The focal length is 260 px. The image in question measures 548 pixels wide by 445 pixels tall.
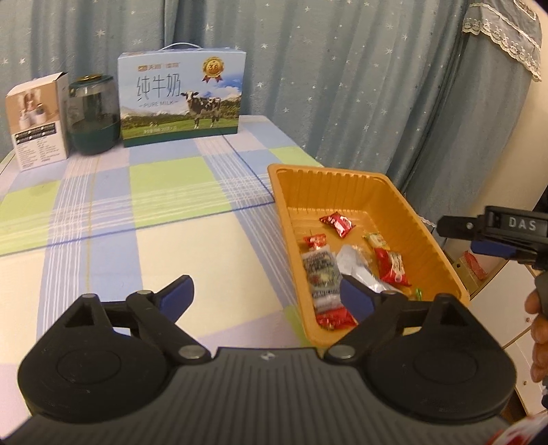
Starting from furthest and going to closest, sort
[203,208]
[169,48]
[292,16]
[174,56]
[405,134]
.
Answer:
[405,134] > [292,16] > [169,48] > [174,56] > [203,208]

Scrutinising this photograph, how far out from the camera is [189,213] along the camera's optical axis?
0.362 meters

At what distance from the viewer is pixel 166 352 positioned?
5.9 cm

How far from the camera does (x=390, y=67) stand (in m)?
0.852

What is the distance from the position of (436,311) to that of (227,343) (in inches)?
8.23

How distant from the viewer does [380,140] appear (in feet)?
3.456

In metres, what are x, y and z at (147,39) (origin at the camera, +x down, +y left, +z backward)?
(-0.432, 0.291, -0.462)

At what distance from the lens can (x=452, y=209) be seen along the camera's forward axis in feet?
3.433

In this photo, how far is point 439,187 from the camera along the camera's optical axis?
1016 mm

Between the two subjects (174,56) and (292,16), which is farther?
(292,16)

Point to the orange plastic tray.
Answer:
(342, 181)

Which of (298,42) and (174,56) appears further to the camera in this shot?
(298,42)

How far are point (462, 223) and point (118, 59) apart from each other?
0.578m

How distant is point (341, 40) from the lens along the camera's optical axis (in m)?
0.746

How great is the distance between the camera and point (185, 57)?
424 millimetres

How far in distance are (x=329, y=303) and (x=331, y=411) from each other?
20.9cm

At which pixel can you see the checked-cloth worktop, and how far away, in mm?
(143, 192), 381 mm

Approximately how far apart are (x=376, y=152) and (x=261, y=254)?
985mm

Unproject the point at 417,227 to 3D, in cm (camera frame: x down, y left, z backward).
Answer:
(1.5, -21.4, -32.0)
